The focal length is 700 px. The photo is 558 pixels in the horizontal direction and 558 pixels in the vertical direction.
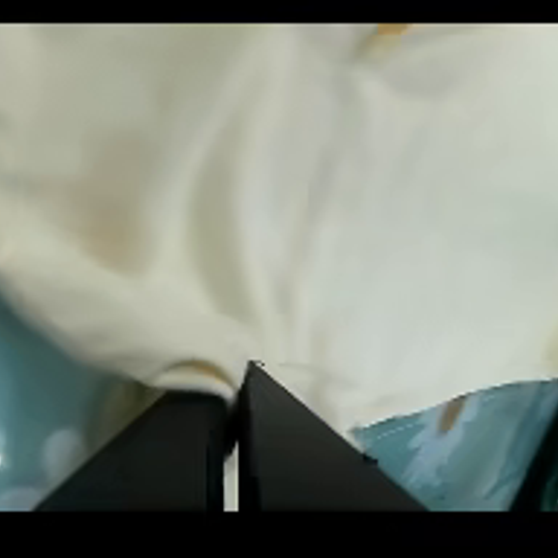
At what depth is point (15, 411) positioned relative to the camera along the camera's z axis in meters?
0.187

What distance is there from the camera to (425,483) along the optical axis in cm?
52.1

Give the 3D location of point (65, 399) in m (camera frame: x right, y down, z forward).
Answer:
(-0.062, 0.035, 0.200)

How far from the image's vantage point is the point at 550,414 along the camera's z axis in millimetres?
786

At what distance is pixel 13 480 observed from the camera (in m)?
0.197

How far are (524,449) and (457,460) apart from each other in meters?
0.233

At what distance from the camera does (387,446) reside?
0.427 metres

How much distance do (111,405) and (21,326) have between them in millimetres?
50

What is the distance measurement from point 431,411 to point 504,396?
0.159m

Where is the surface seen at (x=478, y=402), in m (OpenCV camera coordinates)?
(0.151, 0.094, 0.541)

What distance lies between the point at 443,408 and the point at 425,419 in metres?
0.025

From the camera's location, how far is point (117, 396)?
0.217 m

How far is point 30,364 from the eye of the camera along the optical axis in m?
0.184

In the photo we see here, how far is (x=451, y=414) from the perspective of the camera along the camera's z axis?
0.500m

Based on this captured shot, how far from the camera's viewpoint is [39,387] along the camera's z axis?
190 mm

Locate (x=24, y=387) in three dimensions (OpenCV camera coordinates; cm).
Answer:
(-6.9, 3.0, 18.6)
